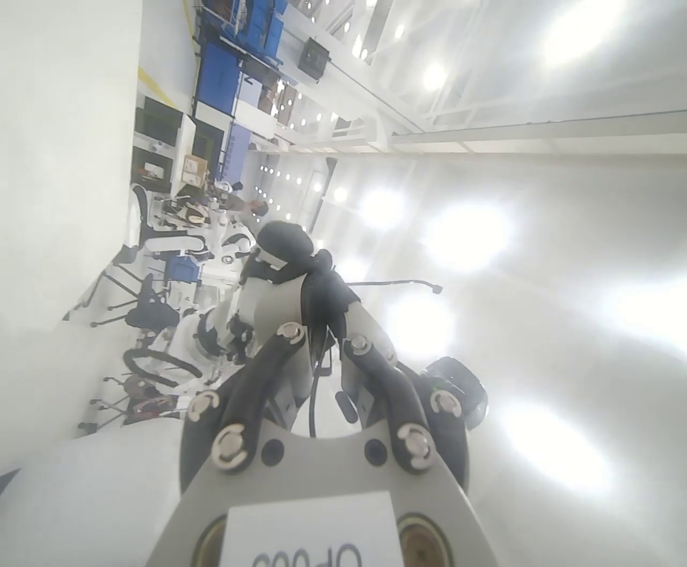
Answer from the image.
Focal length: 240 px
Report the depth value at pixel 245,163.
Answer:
That's 631.4 cm.
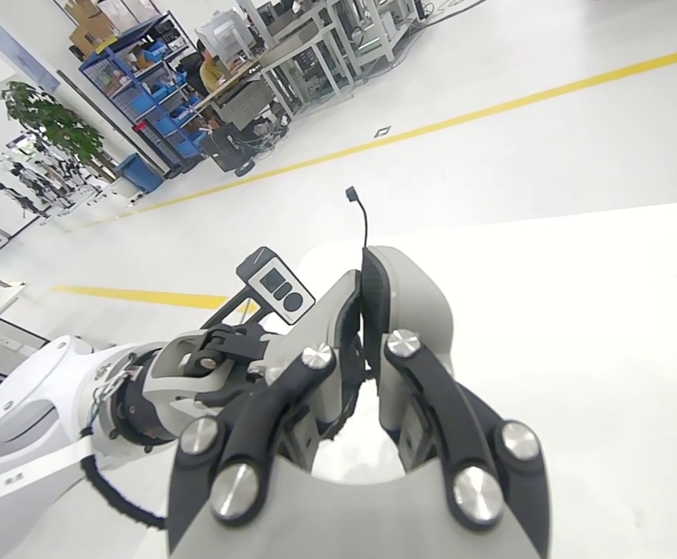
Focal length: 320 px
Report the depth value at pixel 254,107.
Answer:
That's 383.9 cm.
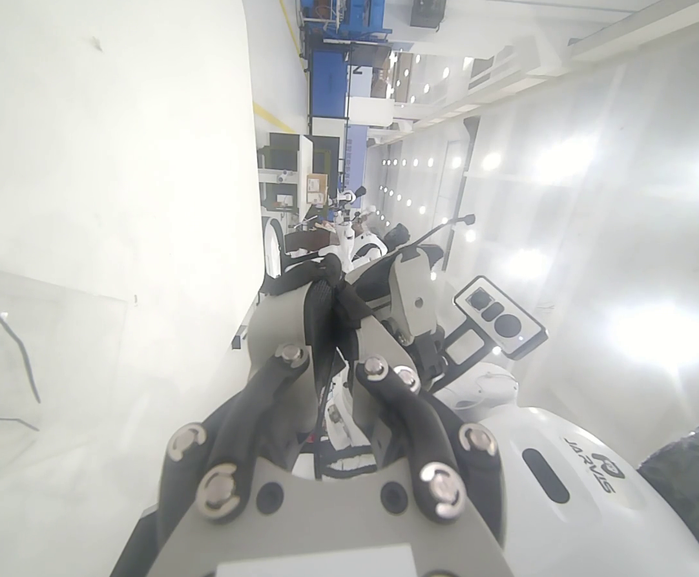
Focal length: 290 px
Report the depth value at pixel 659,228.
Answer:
That's 299.4 cm.
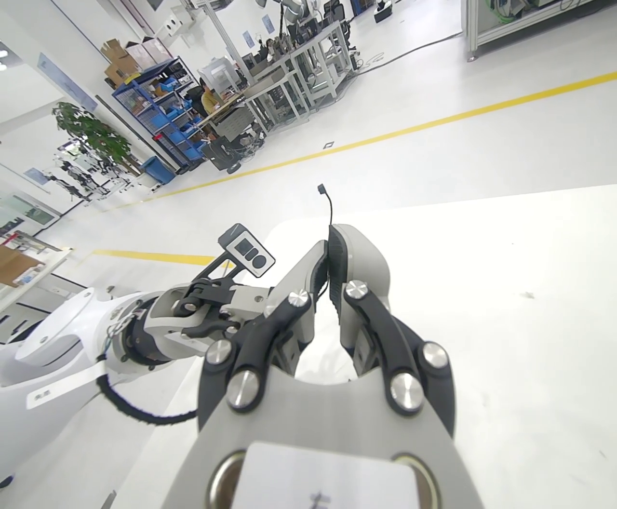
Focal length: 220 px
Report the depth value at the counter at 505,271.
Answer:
That's 28.9 cm.
